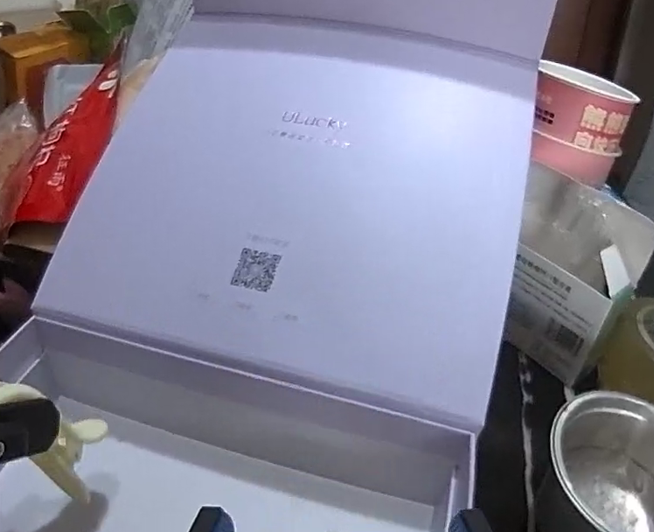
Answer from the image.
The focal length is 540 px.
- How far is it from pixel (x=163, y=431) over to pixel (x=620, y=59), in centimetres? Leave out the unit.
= 368.1
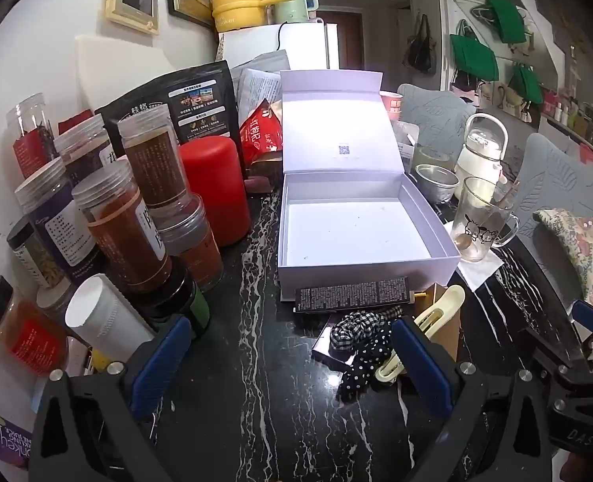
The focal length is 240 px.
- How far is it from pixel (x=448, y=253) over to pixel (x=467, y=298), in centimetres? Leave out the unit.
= 6.9
